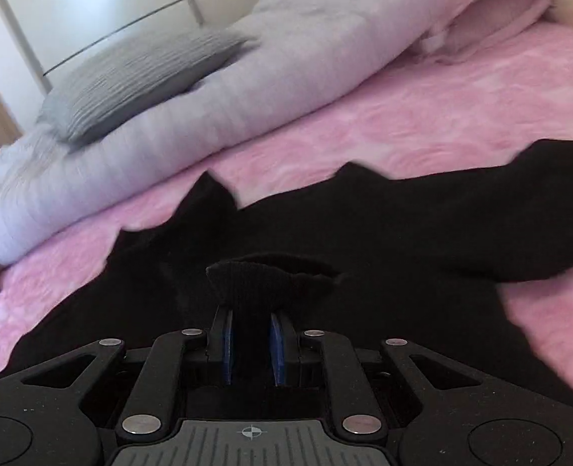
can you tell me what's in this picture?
a black garment is spread out on a pink bed cover with a pale rolled-up bedding piece and a grey pillow behind it, seen from above a black gripper.
Which one is deeper in the image, point (86, 166) or point (452, 227)? Tell me briefly.
Looks like point (86, 166).
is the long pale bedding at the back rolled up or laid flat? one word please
rolled
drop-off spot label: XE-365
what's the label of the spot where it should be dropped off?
the drop-off spot is labelled XE-365.
What depth does the camera see point (105, 252) at (centimetres)? Answer in a sentence.
That's 44.6 cm.
I wonder if point (112, 387) is further away from the camera than the rolled white striped duvet at (201, 119). Reply YES or NO.
NO
Guess how far the grey pillow at (141, 78) is from the lens. (in centimetres) Answer in a sentence.
The camera is 53.2 cm from the grey pillow at (141, 78).
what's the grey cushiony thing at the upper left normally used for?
resting your head on
